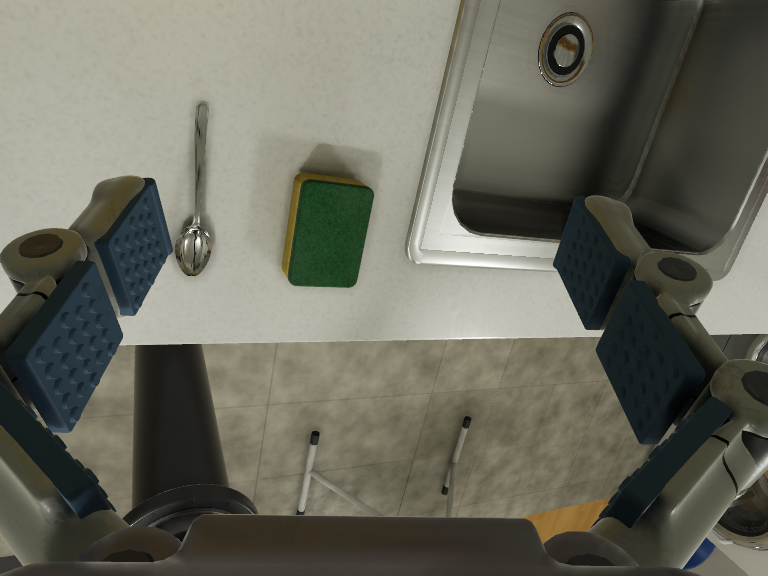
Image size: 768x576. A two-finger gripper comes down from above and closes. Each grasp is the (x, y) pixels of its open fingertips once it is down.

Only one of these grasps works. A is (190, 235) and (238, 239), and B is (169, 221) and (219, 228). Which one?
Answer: B

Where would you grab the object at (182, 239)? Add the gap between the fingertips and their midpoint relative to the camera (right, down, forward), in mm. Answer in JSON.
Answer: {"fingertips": [[178, 206], [212, 207]], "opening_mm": 27, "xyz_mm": [-154, -66, 420]}

